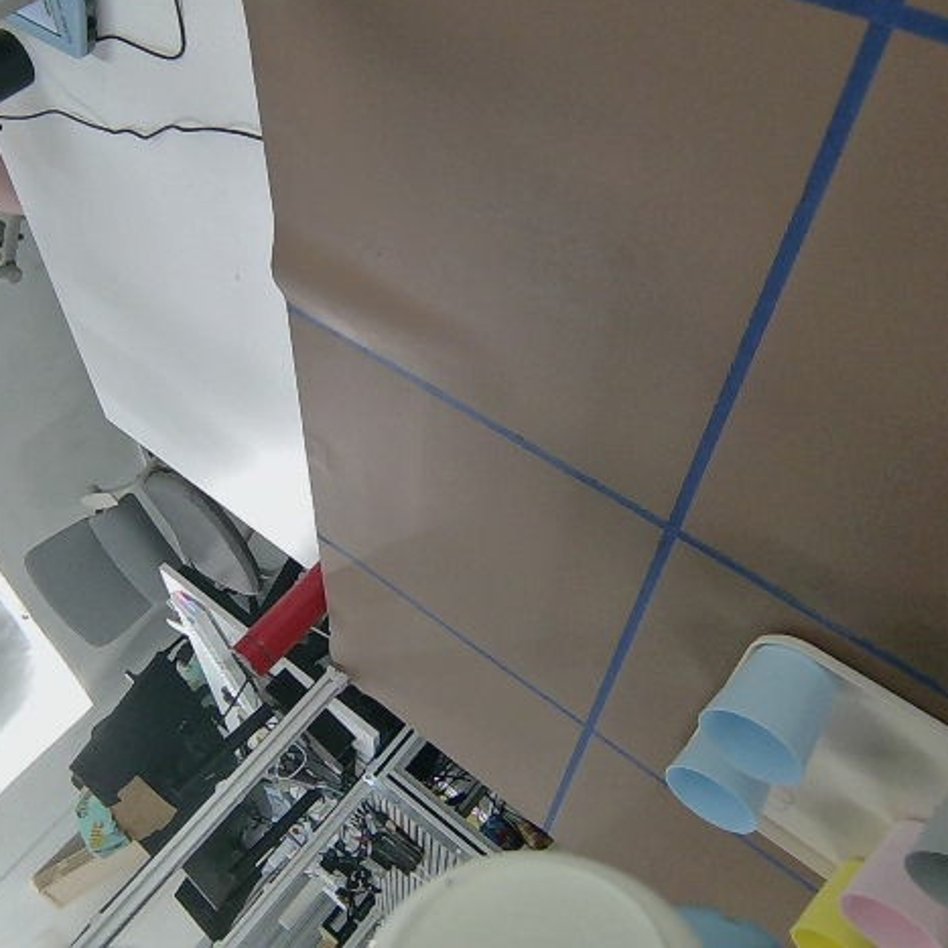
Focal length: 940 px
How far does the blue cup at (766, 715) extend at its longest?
0.097 metres
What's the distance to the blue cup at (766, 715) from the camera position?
0.648 metres
